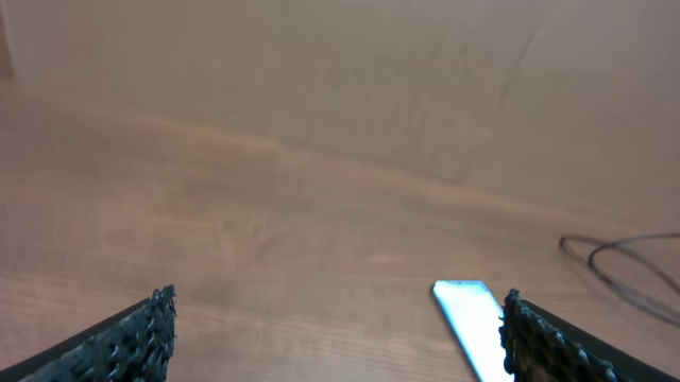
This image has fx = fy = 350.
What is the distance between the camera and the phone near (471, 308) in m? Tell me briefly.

Close to 0.393m.

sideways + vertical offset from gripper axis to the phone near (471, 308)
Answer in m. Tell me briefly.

The gripper should go 0.149m right and 0.220m down.

